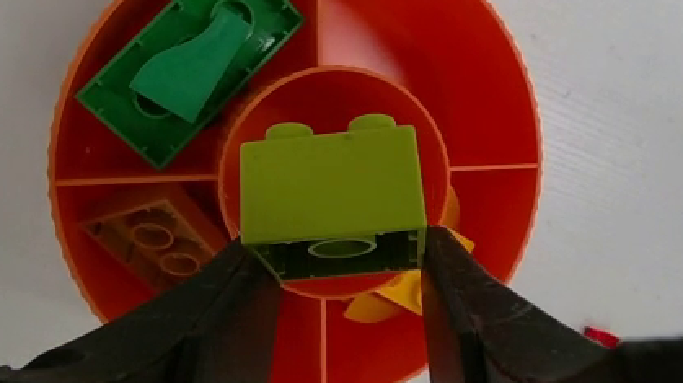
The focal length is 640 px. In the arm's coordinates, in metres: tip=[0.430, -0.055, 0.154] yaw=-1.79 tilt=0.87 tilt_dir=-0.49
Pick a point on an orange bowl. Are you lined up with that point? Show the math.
Orange bowl: pixel (486, 62)
Going straight down, the gripper lands at: (348, 238)
Error right in the image ≈ 0.062 m
Error up in the image ≈ 0.047 m
Image right, in the arm's axes = (cos(yaw), sin(yaw)) = (cos(-1.79), sin(-1.79)) = (-0.217, -0.976)
Image up, in the arm's axes = (-sin(yaw), cos(yaw)) = (0.976, -0.217)
Move = error right × image right + error up × image up = 0.062 × (-0.217, -0.976) + 0.047 × (0.976, -0.217) = (0.032, -0.071) m
New position = tip + move = (0.430, -0.055) + (0.032, -0.071) = (0.462, -0.126) m
Distance to move = √(0.032² + (-0.071)²) = 0.078 m
Lined up (within 0.02 m)? 0.078 ≥ 0.02, so no
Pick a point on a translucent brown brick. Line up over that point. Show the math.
Translucent brown brick: pixel (158, 242)
Going straight down, the gripper lands at: (348, 238)
Error right in the image ≈ -0.044 m
Error up in the image ≈ -0.009 m
Image right, in the arm's axes = (cos(yaw), sin(yaw)) = (cos(-1.79), sin(-1.79)) = (-0.217, -0.976)
Image up, in the arm's axes = (-sin(yaw), cos(yaw)) = (0.976, -0.217)
Move = error right × image right + error up × image up = -0.044 × (-0.217, -0.976) + (-0.009) × (0.976, -0.217) = (0.001, 0.045) m
New position = tip + move = (0.430, -0.055) + (0.001, 0.045) = (0.431, -0.010) m
Distance to move = √(0.001² + 0.045²) = 0.045 m
Lined up before moving (within 0.02 m)? 0.045 ≥ 0.02, so no
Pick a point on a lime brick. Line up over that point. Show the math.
Lime brick: pixel (333, 184)
Going straight down, the gripper lands at: (348, 238)
Error right in the image ≈ -0.008 m
Error up in the image ≈ 0.014 m
Image right, in the arm's axes = (cos(yaw), sin(yaw)) = (cos(-1.79), sin(-1.79)) = (-0.217, -0.976)
Image up, in the arm's axes = (-sin(yaw), cos(yaw)) = (0.976, -0.217)
Move = error right × image right + error up × image up = -0.008 × (-0.217, -0.976) + 0.014 × (0.976, -0.217) = (0.015, 0.005) m
New position = tip + move = (0.430, -0.055) + (0.015, 0.005) = (0.445, -0.050) m
Distance to move = √(0.015² + 0.005²) = 0.016 m
Lined up before moving (within 0.02 m)? 0.016 < 0.02, so yes
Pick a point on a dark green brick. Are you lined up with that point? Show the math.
Dark green brick: pixel (268, 13)
Going straight down, the gripper lands at: (348, 238)
Error right in the image ≈ -0.010 m
Error up in the image ≈ 0.060 m
Image right, in the arm's axes = (cos(yaw), sin(yaw)) = (cos(-1.79), sin(-1.79)) = (-0.217, -0.976)
Image up, in the arm's axes = (-sin(yaw), cos(yaw)) = (0.976, -0.217)
Move = error right × image right + error up × image up = -0.010 × (-0.217, -0.976) + 0.060 × (0.976, -0.217) = (0.061, -0.003) m
New position = tip + move = (0.430, -0.055) + (0.061, -0.003) = (0.491, -0.058) m
Distance to move = √(0.061² + (-0.003)²) = 0.061 m
Lined up (within 0.02 m)? 0.061 ≥ 0.02, so no
